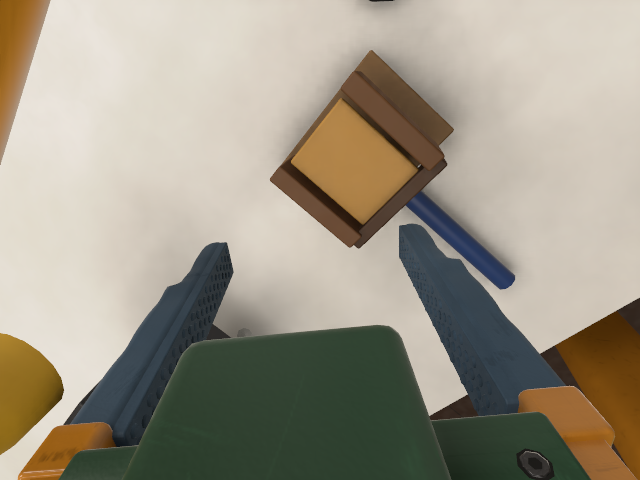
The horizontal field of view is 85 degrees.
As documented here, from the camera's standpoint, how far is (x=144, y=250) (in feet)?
1.502

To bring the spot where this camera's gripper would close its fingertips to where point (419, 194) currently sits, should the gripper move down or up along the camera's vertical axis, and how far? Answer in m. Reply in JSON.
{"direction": "up", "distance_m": 0.049}

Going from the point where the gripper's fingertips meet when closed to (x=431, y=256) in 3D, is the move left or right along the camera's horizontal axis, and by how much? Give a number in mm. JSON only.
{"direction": "right", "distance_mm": 45}

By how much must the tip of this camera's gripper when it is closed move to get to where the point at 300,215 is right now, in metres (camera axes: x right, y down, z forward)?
(-0.019, -0.032, 0.226)

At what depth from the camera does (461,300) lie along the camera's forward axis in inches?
4.13

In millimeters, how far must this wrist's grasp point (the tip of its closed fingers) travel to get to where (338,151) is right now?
132

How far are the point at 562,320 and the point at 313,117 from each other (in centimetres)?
35.1

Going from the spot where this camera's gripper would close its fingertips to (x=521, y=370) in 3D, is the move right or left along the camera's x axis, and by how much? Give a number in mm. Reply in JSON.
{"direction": "right", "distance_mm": 48}

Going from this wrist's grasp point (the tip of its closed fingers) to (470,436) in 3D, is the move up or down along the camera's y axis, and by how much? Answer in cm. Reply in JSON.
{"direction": "down", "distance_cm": 2.7}

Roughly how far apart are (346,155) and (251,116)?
0.136 metres

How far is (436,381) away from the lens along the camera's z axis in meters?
0.460

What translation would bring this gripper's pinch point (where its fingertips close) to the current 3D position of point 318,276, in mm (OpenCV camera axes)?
(1, 40, 256)

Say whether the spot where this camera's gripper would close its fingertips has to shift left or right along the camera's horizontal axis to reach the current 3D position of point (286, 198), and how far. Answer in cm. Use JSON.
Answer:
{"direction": "left", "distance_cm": 3.5}

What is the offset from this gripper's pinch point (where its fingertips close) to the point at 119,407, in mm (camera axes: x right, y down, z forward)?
(-43, 34, -88)

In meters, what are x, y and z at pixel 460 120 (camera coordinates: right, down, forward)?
(0.130, -0.111, 0.324)

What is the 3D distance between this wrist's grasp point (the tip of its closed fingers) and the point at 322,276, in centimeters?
25.8

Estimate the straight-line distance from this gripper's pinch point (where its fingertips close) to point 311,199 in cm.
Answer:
12.5

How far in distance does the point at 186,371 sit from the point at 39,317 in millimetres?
673

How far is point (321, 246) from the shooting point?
0.407 meters

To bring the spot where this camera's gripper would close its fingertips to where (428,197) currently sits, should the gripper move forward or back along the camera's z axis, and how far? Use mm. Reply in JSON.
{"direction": "forward", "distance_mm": 179}
